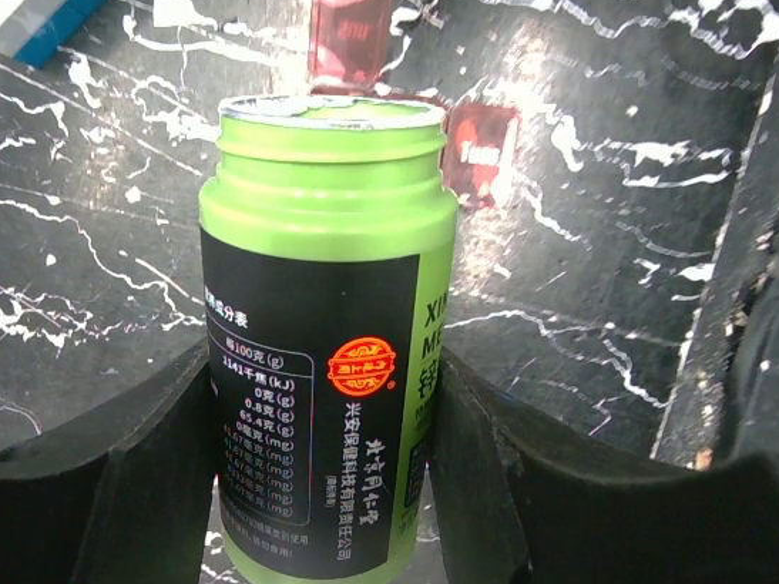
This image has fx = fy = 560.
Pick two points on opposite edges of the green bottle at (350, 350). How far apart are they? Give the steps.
Physical size ≈ 4.5 cm
Edges: (210, 350), (442, 350)
Size in pixels = 442 − 210 = 232 px
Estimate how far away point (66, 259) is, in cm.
25.1
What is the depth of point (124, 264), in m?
0.251
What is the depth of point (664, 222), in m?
0.242
